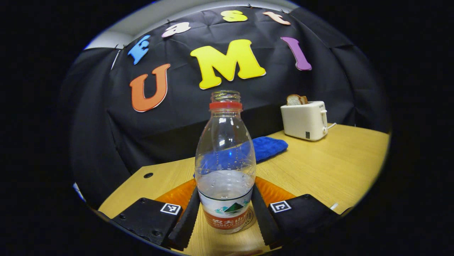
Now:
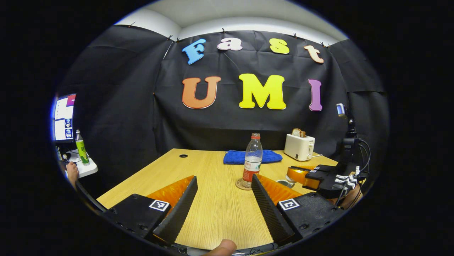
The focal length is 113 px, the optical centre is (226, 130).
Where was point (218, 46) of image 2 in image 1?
[163, 35]
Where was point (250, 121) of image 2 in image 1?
hidden
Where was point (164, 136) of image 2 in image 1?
[132, 154]
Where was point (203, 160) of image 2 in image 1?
[169, 176]
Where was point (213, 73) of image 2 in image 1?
[161, 62]
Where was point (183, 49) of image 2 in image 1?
[129, 52]
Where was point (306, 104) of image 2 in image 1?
[291, 63]
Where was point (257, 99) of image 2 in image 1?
[222, 72]
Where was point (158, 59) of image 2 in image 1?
[106, 72]
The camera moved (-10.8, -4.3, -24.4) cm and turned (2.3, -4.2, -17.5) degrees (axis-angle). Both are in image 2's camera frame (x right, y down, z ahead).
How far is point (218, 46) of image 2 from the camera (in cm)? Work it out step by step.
In image 1: (163, 35)
Lens distortion: too large to triangulate
Depth by eye ~ 75.5 cm
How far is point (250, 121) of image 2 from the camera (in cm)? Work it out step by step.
In image 1: hidden, so can't triangulate
Depth by eye ~ 74.5 cm
